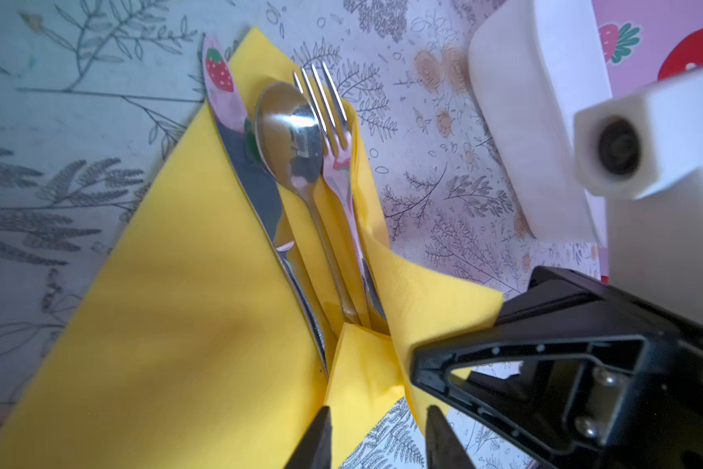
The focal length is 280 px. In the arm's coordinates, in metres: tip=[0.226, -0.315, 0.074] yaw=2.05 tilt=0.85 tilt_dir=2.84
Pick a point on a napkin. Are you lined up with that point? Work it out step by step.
Napkin: pixel (166, 323)
Spot straight below the gripper: (300, 378)
Error right in the picture ~ -0.057 m
Error up in the picture ~ 0.030 m
Picture right, in the arm's axes = (cos(yaw), sin(yaw)) = (cos(2.05), sin(2.05)) = (-0.461, 0.887)
Picture up, in the arm's axes = (-sin(yaw), cos(yaw)) = (-0.887, -0.461)
Move = error right * picture right + error up * picture up = -0.057 * (-0.461, 0.887) + 0.030 * (-0.887, -0.461) = (0.000, -0.064) m
New position = tip + move = (0.226, -0.315) + (0.000, -0.064) = (0.226, -0.379) m
Distance to move = sqrt(0.000**2 + (-0.064)**2) = 0.064 m
Lined up (within 0.02 m)? 0.064 >= 0.02, so no
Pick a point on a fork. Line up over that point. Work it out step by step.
Fork: pixel (330, 112)
Spot straight below the gripper: (300, 378)
Error right in the picture ~ 0.012 m
Error up in the picture ~ 0.137 m
Picture right, in the arm's axes = (cos(yaw), sin(yaw)) = (cos(2.05), sin(2.05)) = (-0.461, 0.887)
Picture up, in the arm's axes = (-sin(yaw), cos(yaw)) = (-0.887, -0.461)
Move = error right * picture right + error up * picture up = 0.012 * (-0.461, 0.887) + 0.137 * (-0.887, -0.461) = (-0.127, -0.053) m
New position = tip + move = (0.226, -0.315) + (-0.127, -0.053) = (0.099, -0.368) m
Distance to move = sqrt((-0.127)**2 + (-0.053)**2) = 0.138 m
Lined up before moving (within 0.02 m)? 0.138 >= 0.02, so no
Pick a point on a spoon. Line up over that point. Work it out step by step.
Spoon: pixel (291, 134)
Spot straight below the gripper: (300, 378)
Error right in the picture ~ -0.012 m
Error up in the picture ~ 0.114 m
Picture right, in the arm's axes = (cos(yaw), sin(yaw)) = (cos(2.05), sin(2.05)) = (-0.461, 0.887)
Picture up, in the arm's axes = (-sin(yaw), cos(yaw)) = (-0.887, -0.461)
Move = error right * picture right + error up * picture up = -0.012 * (-0.461, 0.887) + 0.114 * (-0.887, -0.461) = (-0.096, -0.063) m
New position = tip + move = (0.226, -0.315) + (-0.096, -0.063) = (0.130, -0.378) m
Distance to move = sqrt((-0.096)**2 + (-0.063)**2) = 0.115 m
Lined up before moving (within 0.02 m)? 0.115 >= 0.02, so no
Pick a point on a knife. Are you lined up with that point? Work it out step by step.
Knife: pixel (248, 172)
Spot straight below the gripper: (300, 378)
Error right in the picture ~ -0.029 m
Error up in the picture ~ 0.093 m
Picture right, in the arm's axes = (cos(yaw), sin(yaw)) = (cos(2.05), sin(2.05)) = (-0.461, 0.887)
Picture up, in the arm's axes = (-sin(yaw), cos(yaw)) = (-0.887, -0.461)
Move = error right * picture right + error up * picture up = -0.029 * (-0.461, 0.887) + 0.093 * (-0.887, -0.461) = (-0.069, -0.069) m
New position = tip + move = (0.226, -0.315) + (-0.069, -0.069) = (0.157, -0.384) m
Distance to move = sqrt((-0.069)**2 + (-0.069)**2) = 0.098 m
Lined up (within 0.02 m)? 0.098 >= 0.02, so no
